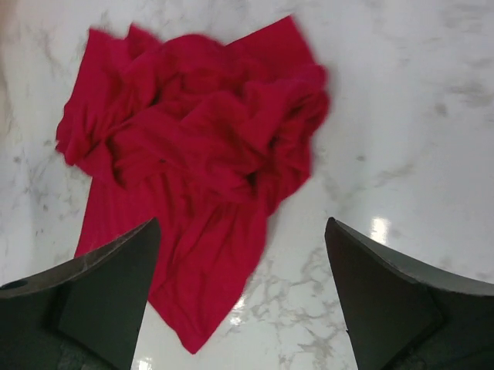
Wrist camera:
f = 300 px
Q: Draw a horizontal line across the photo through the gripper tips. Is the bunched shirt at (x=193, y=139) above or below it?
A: above
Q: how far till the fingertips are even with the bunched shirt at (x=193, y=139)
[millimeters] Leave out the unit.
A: 143
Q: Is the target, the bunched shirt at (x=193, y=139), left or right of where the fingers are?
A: left
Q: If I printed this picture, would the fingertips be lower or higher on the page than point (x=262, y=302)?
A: higher
